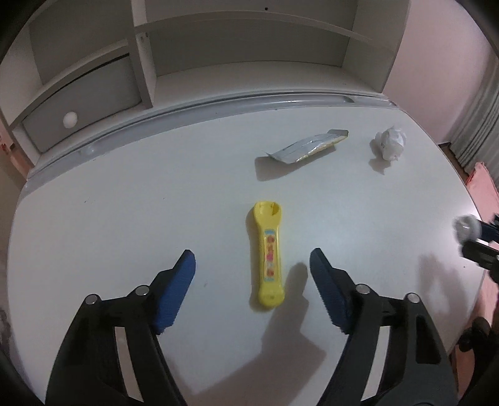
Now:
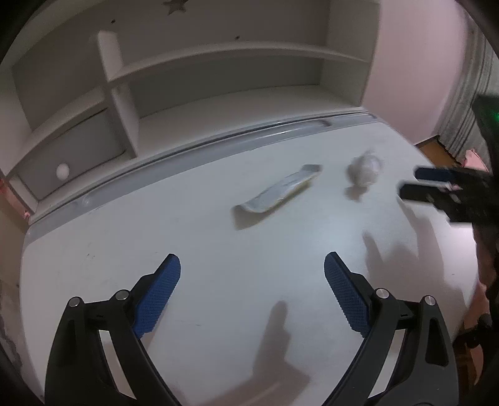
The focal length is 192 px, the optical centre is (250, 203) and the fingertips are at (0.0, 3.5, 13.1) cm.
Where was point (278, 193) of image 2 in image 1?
[305, 149]
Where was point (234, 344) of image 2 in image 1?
[243, 311]
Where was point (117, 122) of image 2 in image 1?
[136, 69]
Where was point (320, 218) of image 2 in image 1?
[346, 182]
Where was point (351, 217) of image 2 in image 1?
[376, 187]
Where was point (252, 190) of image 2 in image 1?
[276, 145]
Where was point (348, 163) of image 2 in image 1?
[371, 137]
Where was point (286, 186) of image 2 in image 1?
[312, 144]
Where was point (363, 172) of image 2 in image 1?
[389, 144]
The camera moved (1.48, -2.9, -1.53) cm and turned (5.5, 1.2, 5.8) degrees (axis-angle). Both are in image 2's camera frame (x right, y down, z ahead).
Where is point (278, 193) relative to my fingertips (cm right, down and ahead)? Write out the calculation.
In image 1: (305, 149)
Lens distortion: too large to triangulate
Depth by eye ~ 19.2 cm
Right of the camera = (x - centre x) * depth / focal length = (278 - 250) * 19.2 / 192 = 2.8 cm
Down from the camera = (y - centre y) * depth / focal length = (193 - 203) * 19.2 / 192 = -1.0 cm
Offset = (right, down, depth) - fingertips = (2.8, -1.0, 19.2) - (0.0, 3.5, 13.1) = (2.8, -4.5, 6.1) cm
Is that point where the fingertips would close? no
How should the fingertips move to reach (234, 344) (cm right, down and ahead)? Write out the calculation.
In image 1: (243, 311)
Lens distortion: too large to triangulate
Depth by eye ~ 11.8 cm
Right of the camera ~ -1.3 cm
Down from the camera ~ 10.8 cm
Offset = (right, down, depth) - fingertips = (-1.3, 10.8, 11.8) - (0.0, 3.5, 13.1) = (-1.3, 7.3, -1.3) cm
Is that point where the fingertips would close? no
